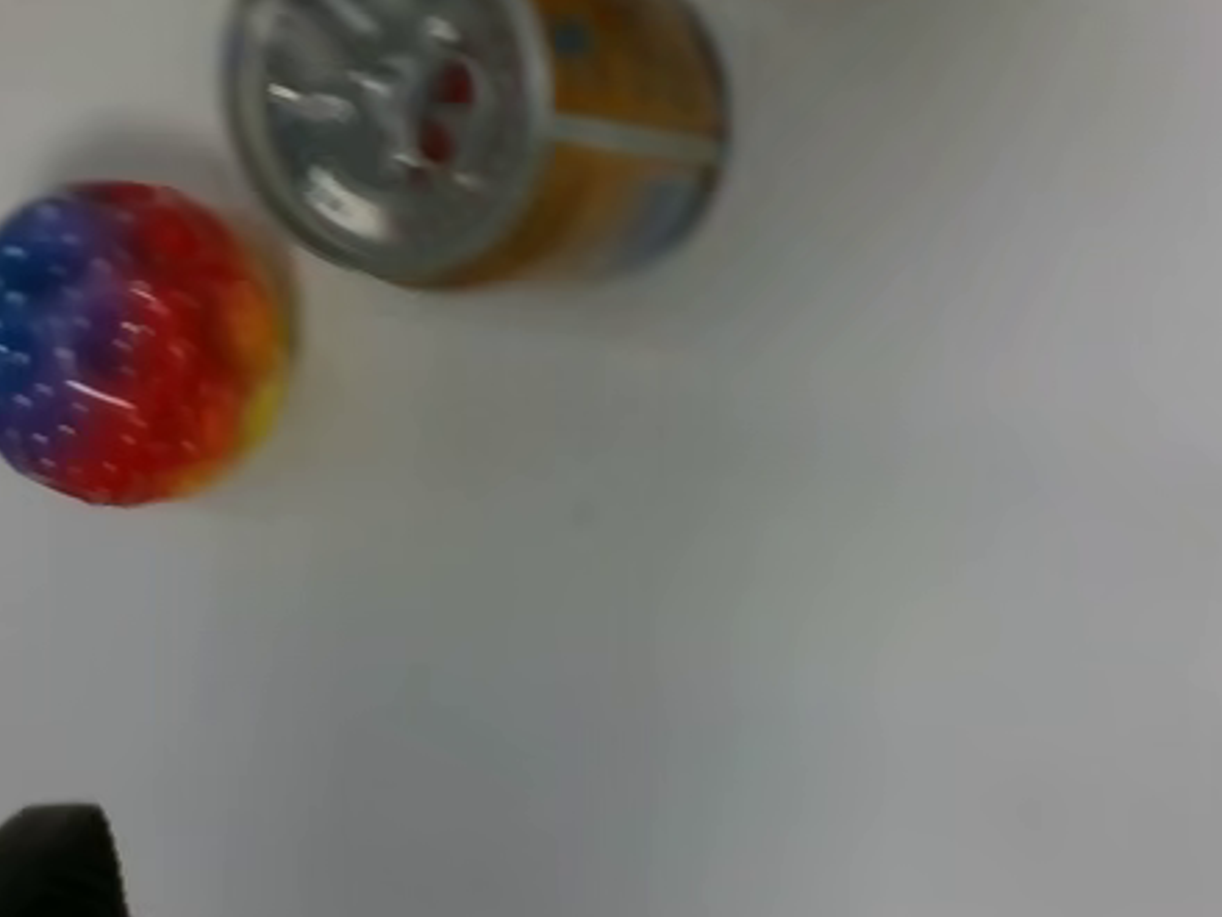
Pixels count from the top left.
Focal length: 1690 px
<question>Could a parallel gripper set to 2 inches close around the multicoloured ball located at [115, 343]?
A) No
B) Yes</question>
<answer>A) No</answer>
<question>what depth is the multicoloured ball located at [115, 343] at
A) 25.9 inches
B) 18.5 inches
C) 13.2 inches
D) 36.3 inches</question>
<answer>C) 13.2 inches</answer>
